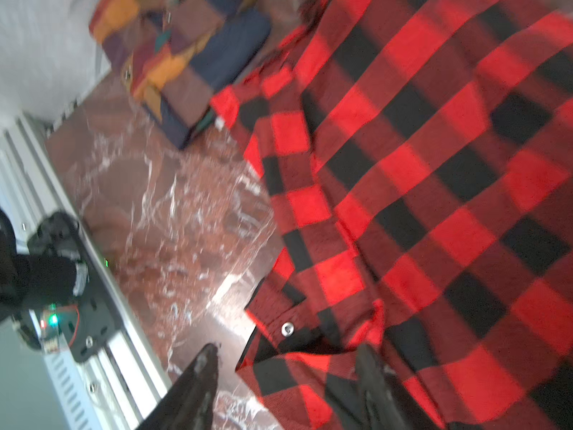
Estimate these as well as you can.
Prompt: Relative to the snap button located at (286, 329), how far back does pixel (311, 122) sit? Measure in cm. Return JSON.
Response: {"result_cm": 3.9}

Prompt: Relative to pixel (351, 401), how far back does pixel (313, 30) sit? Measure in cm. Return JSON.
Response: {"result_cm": 8.2}

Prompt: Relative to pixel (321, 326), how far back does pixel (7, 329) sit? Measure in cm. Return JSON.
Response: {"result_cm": 10.2}

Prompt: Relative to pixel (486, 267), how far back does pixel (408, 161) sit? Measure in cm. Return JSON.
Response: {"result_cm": 3.7}

